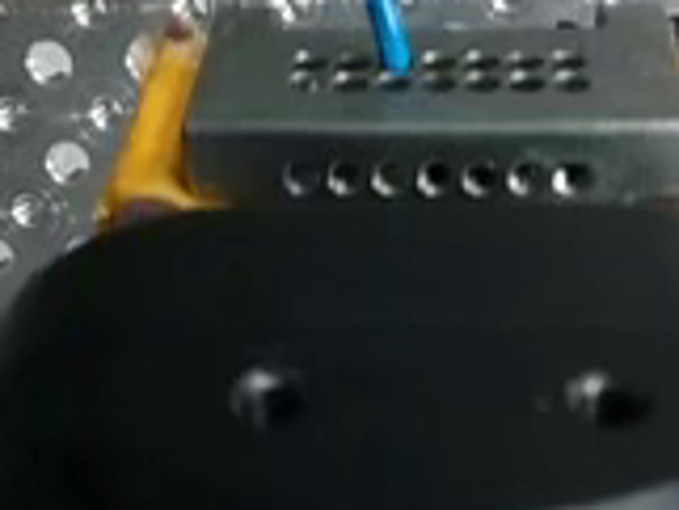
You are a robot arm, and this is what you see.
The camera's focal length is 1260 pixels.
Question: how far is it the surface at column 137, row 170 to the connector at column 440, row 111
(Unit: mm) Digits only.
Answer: 31

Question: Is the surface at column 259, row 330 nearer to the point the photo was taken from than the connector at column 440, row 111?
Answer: yes

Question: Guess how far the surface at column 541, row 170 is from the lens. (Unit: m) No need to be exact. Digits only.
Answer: 0.12

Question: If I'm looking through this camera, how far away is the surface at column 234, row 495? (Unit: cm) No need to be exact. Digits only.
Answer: 7

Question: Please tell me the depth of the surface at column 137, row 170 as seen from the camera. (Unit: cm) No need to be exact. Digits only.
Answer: 13

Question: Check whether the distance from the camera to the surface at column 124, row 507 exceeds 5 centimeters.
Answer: yes

